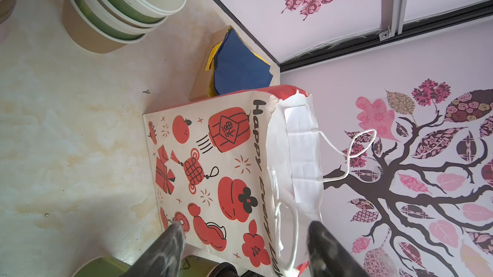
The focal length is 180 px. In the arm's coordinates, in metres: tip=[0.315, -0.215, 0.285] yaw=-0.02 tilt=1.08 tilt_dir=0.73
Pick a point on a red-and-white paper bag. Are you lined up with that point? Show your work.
Red-and-white paper bag: at (220, 172)
Where the gripper would land, going straight down: (81, 192)
Offset right in the picture ~ 0.096 m
Offset up in the picture ~ 0.025 m
Picture right, in the arm's axes = (cos(yaw), sin(yaw)) = (cos(-0.02), sin(-0.02)) = (1.000, -0.020)
Picture up, in the arm's axes = (-sin(yaw), cos(yaw)) = (0.020, 1.000)
Move = offset right * picture right + offset up * picture up = 0.096 * (1.000, -0.020) + 0.025 * (0.020, 1.000) = (0.097, 0.023) m
Goal = tip + move = (0.315, -0.215) + (0.097, 0.023) = (0.412, -0.192) m
Length of the move = sqrt(0.097**2 + 0.023**2) = 0.100 m
Lined up (within 0.02 m)? 0.100 >= 0.02, so no
